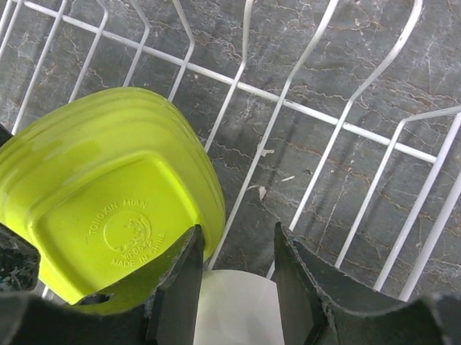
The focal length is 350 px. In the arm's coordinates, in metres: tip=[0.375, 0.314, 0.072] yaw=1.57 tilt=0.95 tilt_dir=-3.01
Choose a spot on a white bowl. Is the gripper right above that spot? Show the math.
White bowl: at (240, 329)
Going straight down, the gripper lands at: (258, 226)
Gap right in the picture ≈ 0.001 m
Gap up in the picture ≈ -0.042 m
Picture right, in the arm's axes = (cos(yaw), sin(yaw)) = (cos(1.57), sin(1.57)) = (0.001, 1.000)
Picture up, in the arm's axes = (-sin(yaw), cos(yaw)) = (-1.000, 0.001)
Move = gap right · picture right + gap up · picture up = 0.001 · (0.001, 1.000) + (-0.042) · (-1.000, 0.001) = (0.042, 0.001) m
Goal = tip + move = (0.375, 0.314) + (0.042, 0.001) = (0.417, 0.315) m
Distance to move = √(0.042² + 0.001²) = 0.042 m
Lined up (within 0.02 m)? 0.042 ≥ 0.02, so no
